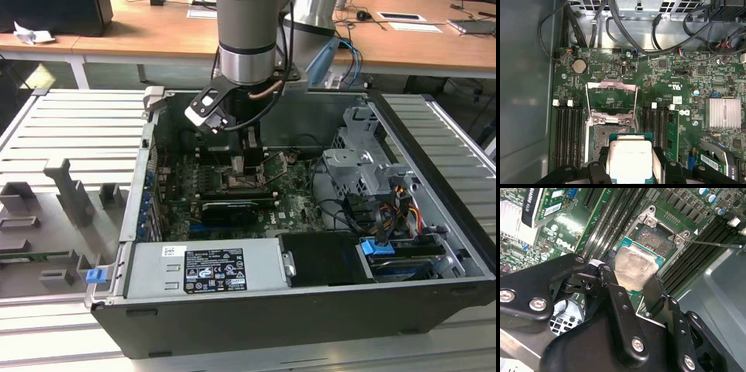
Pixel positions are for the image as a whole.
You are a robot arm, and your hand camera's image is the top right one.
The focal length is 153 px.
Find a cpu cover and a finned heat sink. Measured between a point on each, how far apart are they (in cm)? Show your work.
Cpu cover: pixel (611, 84), depth ≈ 22.3 cm
Finned heat sink: pixel (721, 112), depth ≈ 20.9 cm
Offset across the image ≈ 15.7 cm
Depth offset = 22.3 - 20.9 = 1.4 cm
Total distance = sqrt(offset across the image^2 + depth offset^2) = sqrt(15.7^2 + 1.4^2) = 15.8 cm
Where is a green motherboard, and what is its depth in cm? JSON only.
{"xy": [673, 76], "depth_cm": 22.5}
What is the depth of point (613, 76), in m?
0.23
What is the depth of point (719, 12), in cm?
16.5
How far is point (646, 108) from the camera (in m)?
0.21
